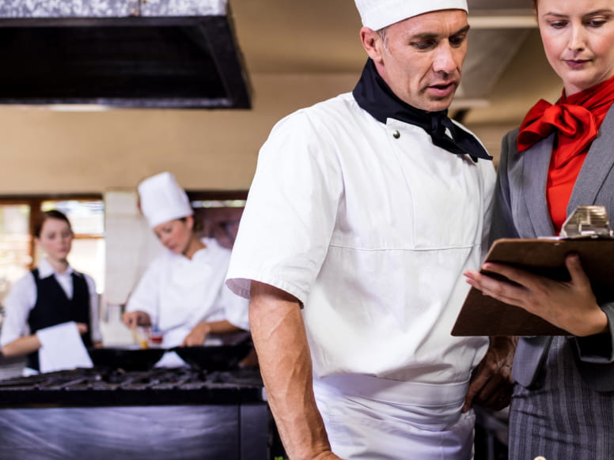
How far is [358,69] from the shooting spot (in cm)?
638

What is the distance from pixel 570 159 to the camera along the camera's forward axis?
1172mm

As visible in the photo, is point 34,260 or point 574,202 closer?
point 574,202

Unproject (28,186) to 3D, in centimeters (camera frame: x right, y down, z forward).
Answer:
(-260, -41, 654)

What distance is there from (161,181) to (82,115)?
283 centimetres

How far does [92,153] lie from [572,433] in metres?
6.03

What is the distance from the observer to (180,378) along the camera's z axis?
251 cm

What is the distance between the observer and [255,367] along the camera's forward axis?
2.85 m

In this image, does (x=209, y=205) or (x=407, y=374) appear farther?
(x=209, y=205)

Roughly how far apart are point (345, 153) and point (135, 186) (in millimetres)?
5482

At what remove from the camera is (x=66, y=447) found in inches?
88.3

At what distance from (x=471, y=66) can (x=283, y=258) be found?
3.49m

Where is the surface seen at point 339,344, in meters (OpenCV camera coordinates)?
(0.06, 0.20, 1.21)

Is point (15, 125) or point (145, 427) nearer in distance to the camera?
point (145, 427)

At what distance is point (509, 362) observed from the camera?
1362 mm

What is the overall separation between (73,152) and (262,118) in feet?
5.89

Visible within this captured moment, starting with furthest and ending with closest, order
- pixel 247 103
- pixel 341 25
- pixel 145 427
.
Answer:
pixel 341 25 > pixel 247 103 > pixel 145 427

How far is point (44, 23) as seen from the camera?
2.10m

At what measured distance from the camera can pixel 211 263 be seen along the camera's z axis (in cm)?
423

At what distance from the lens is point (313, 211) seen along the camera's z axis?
1142 millimetres

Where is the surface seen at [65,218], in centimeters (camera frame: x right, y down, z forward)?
(-158, -7, 456)

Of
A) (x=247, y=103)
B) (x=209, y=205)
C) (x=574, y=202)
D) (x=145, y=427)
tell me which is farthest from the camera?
(x=209, y=205)

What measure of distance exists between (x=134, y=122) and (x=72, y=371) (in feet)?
13.3
